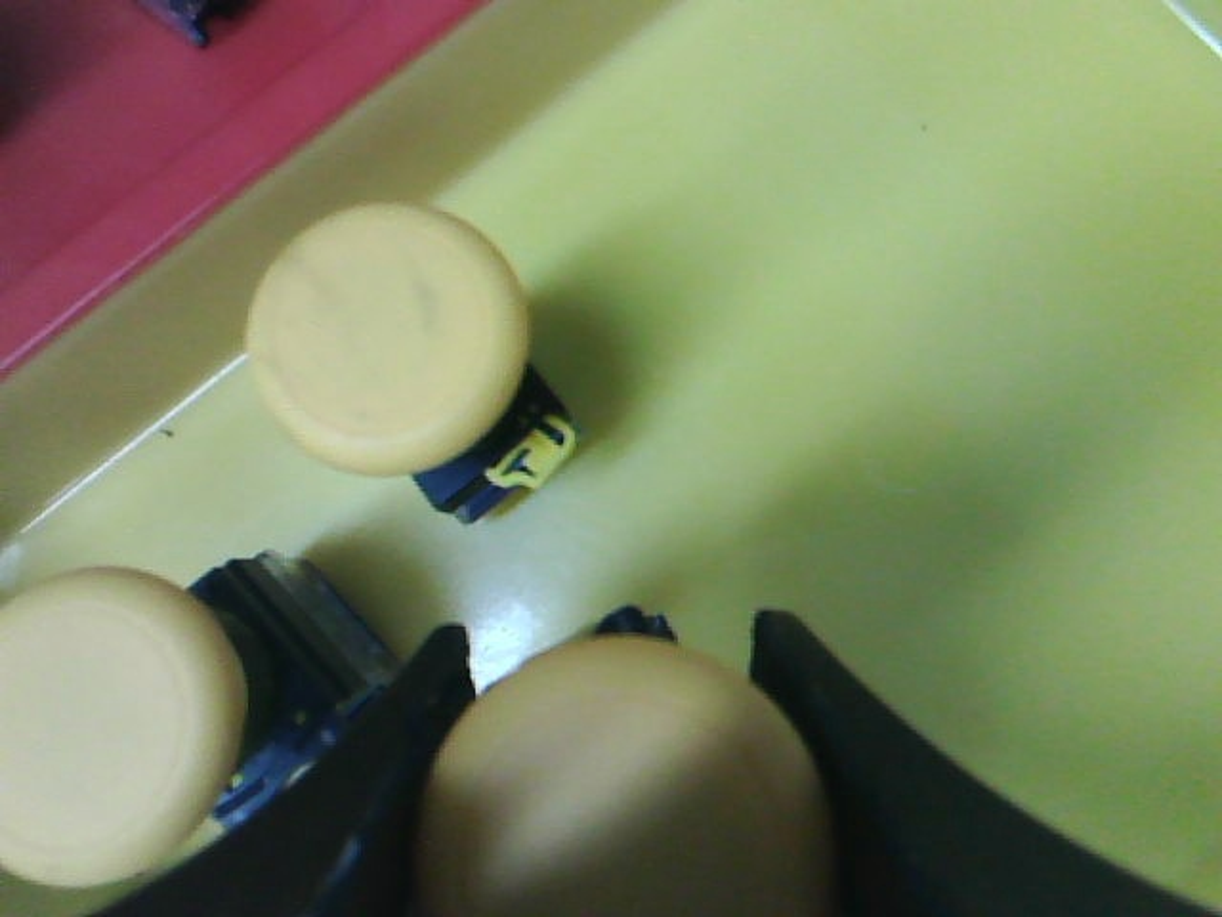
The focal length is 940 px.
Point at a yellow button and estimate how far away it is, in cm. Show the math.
Pixel: (388, 329)
Opposite edges: (291, 435), (486, 240)
Span in pixels = √((486 - 291)² + (435 - 240)²) = 276 px
Real span ≈ 3.7 cm
Distance from the camera = focal length · real span / span in pixels = 940 · 3.7 / 276 = 12.6 cm
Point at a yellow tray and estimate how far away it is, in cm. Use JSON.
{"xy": [871, 266], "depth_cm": 20.0}
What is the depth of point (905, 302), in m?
0.198
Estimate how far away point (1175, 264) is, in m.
0.195
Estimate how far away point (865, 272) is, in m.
0.200
